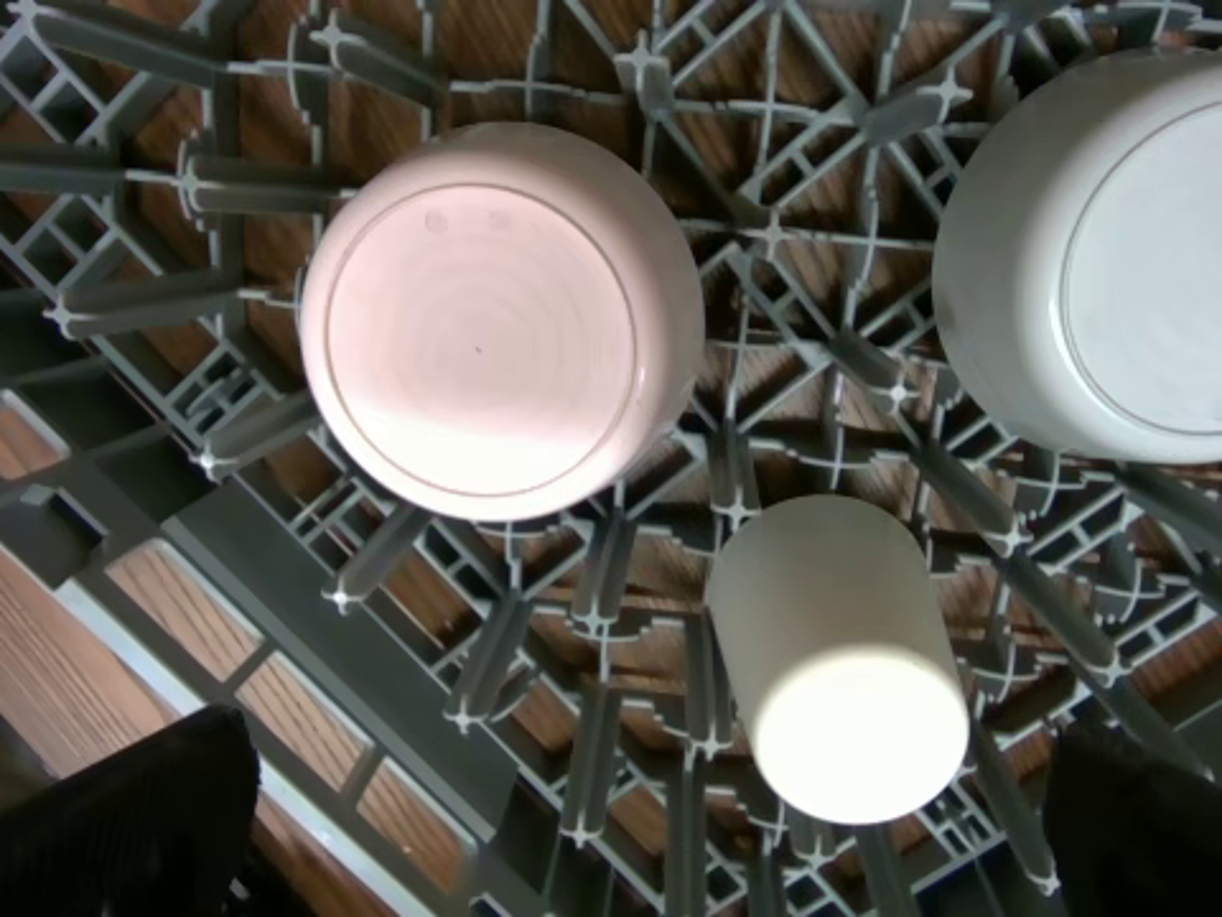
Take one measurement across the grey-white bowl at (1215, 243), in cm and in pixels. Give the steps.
Real span ≈ 10.2 cm
Opposite edges: (1181, 54), (1181, 462)
Span in pixels = 462 - 54 = 408 px
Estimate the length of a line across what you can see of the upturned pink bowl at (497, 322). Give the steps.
Real span ≈ 9.7 cm
Opposite edges: (395, 164), (609, 484)
Span in pixels = √((609 - 395)² + (484 - 164)²) = 385 px
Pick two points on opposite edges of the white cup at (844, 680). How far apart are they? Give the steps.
Real span ≈ 10.2 cm
Opposite edges: (792, 501), (886, 821)
Span in pixels = √((886 - 792)² + (821 - 501)²) = 334 px
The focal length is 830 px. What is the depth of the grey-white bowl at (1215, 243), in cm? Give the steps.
Distance from the camera = focal length · real span / span in pixels = 830 · 10.2 / 408 = 20.8 cm
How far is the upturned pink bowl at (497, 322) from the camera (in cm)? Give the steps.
Distance from the camera = focal length · real span / span in pixels = 830 · 9.7 / 385 = 20.9 cm
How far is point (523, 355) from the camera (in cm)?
21.0
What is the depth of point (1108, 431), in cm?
21.9
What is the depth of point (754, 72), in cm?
26.9
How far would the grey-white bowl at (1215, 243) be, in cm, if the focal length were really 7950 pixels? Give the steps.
Distance from the camera = focal length · real span / span in pixels = 7950 · 10.2 / 408 = 198.8 cm
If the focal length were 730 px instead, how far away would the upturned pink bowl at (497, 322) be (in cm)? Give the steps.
Distance from the camera = focal length · real span / span in pixels = 730 · 9.7 / 385 = 18.4 cm
